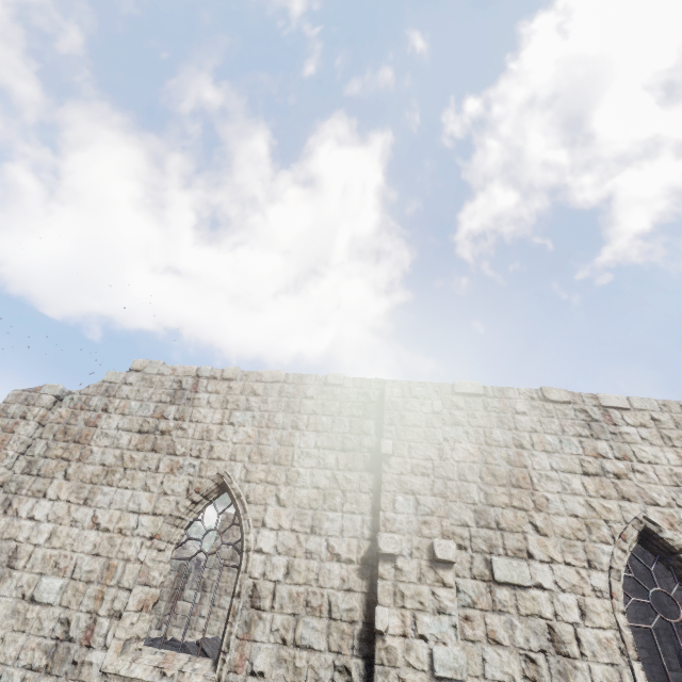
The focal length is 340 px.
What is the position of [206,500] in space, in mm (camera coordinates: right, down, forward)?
(-2932, 3466, 7418)

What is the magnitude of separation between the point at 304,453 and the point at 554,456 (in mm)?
5362

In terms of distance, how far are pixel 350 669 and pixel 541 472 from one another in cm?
498

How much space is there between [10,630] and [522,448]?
10.3m

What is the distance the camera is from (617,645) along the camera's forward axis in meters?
5.32

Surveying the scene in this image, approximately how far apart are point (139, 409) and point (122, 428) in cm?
56

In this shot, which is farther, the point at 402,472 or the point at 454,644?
the point at 402,472

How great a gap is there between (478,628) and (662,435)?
18.6 ft

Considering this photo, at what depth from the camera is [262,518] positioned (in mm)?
6863

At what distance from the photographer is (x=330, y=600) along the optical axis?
5949mm

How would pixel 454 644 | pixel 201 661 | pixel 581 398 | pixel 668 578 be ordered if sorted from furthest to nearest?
1. pixel 668 578
2. pixel 581 398
3. pixel 201 661
4. pixel 454 644

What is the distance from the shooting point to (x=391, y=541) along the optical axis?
6.05 metres

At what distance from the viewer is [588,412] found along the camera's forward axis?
780cm

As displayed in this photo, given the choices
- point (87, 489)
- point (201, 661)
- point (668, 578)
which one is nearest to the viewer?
point (201, 661)

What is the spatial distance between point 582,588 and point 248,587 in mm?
5786

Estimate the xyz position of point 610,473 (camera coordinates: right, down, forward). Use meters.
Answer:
(5.48, 2.70, 6.95)

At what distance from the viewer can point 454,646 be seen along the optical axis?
521cm

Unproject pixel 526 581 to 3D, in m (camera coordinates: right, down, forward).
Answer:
(3.18, 4.11, 5.83)

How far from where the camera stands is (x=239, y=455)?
25.3 ft

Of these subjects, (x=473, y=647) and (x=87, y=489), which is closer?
(x=473, y=647)

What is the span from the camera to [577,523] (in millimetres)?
6410

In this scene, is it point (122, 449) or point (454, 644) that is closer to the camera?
point (454, 644)

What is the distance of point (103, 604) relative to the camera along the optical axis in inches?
244
